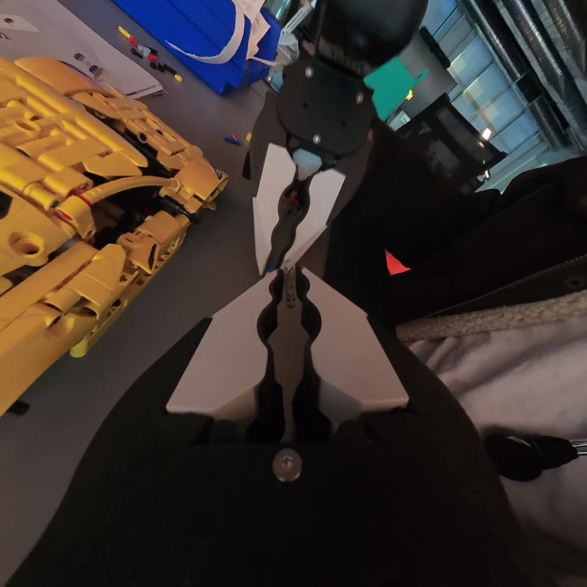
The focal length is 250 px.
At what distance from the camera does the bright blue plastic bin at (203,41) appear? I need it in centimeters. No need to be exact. 34
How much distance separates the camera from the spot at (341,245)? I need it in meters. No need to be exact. 0.35
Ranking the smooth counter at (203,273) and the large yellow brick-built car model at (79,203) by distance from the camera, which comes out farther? smooth counter
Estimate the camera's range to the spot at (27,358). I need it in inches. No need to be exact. 3
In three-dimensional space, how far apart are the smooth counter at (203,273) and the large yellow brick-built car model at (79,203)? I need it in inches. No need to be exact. 4
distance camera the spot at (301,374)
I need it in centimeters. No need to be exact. 21
